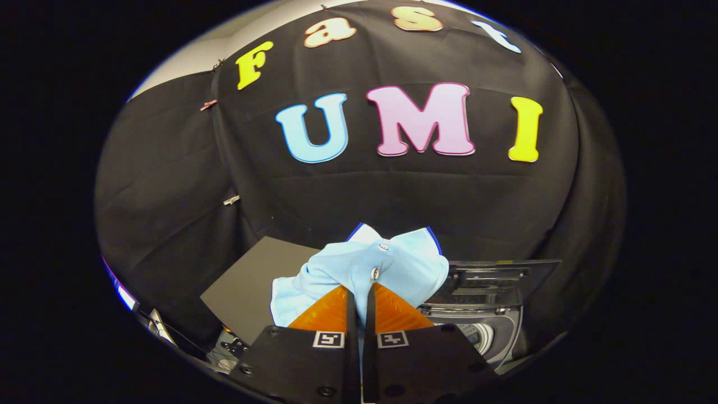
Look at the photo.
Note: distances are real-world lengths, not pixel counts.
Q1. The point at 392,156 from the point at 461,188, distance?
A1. 302 mm

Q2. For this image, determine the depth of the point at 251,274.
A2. 368 mm

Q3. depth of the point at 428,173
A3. 645 mm

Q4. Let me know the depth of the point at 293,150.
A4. 754 mm

